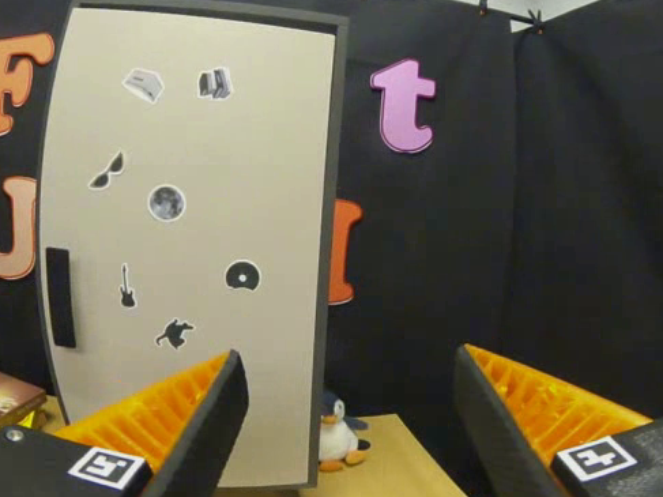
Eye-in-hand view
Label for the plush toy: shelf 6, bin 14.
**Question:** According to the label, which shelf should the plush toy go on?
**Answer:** The plush toy should go on shelf 6.

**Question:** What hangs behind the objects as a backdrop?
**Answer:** Black fabric curtains

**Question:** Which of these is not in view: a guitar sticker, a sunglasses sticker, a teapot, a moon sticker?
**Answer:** Teapot

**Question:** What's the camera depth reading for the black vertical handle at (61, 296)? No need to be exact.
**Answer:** 40 cm.

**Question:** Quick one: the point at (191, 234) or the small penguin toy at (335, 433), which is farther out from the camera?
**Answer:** The small penguin toy.

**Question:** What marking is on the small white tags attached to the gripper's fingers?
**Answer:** The tags carry a black-and-white square code pattern.

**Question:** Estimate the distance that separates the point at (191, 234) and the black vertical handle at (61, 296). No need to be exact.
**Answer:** 16 cm.

